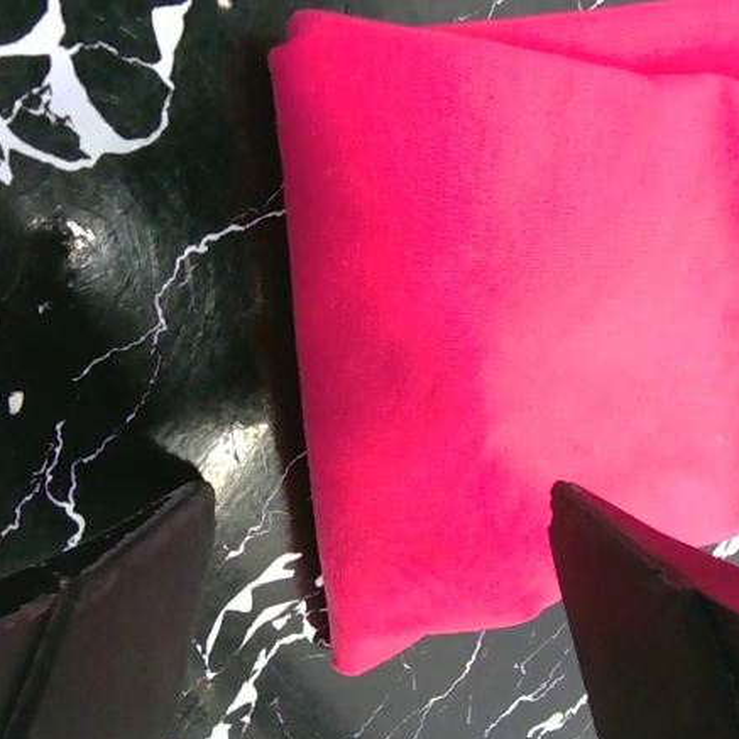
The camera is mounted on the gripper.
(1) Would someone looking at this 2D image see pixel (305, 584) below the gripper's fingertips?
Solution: Yes
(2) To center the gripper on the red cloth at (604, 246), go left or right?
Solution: Right
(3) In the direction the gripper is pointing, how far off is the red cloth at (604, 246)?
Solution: About 5.8 centimetres
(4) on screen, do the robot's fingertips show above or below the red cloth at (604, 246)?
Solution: Below
